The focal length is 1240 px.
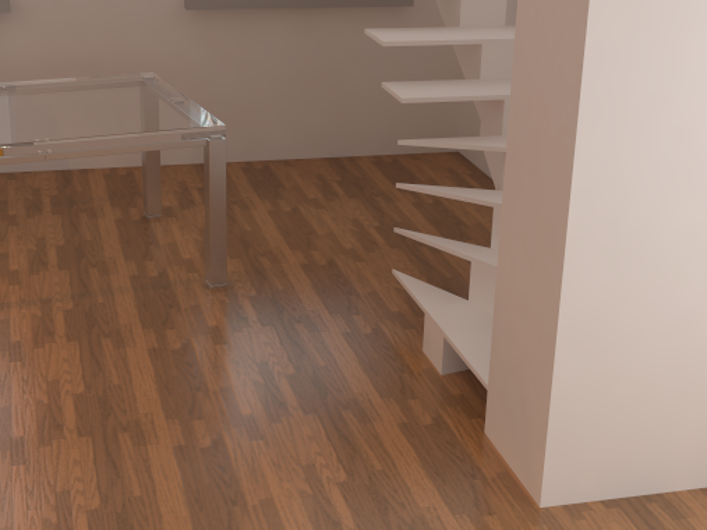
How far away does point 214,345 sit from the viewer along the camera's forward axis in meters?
4.98

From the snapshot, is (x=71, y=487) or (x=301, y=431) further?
(x=301, y=431)

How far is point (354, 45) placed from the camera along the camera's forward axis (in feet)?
24.1

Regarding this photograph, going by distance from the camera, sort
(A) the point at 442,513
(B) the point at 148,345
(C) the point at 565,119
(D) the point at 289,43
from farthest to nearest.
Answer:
(D) the point at 289,43 → (B) the point at 148,345 → (A) the point at 442,513 → (C) the point at 565,119

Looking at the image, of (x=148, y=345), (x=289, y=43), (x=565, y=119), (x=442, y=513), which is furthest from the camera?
(x=289, y=43)

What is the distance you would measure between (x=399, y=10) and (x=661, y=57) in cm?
401

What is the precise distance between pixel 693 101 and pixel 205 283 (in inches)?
106

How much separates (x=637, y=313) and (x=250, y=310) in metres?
2.04

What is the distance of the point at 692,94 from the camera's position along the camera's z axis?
3.54m

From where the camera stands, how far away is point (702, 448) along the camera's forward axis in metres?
4.01

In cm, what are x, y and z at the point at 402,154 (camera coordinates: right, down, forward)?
(30, -69, 767)

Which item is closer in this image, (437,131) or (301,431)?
(301,431)

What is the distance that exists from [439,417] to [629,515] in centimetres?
83

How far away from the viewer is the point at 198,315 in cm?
526

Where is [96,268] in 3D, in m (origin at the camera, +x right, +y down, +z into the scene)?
(-1.19, 0.02, 5.73)

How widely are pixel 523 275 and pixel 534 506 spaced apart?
0.74m

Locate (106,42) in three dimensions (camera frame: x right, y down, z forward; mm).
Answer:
(-1392, -1254, 6955)

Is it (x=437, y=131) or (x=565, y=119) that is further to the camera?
(x=437, y=131)

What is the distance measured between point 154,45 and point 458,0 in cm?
213

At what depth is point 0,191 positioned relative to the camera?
674 cm

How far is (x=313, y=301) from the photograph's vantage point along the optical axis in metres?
5.43

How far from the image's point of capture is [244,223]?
20.9 ft

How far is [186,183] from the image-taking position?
6.98m
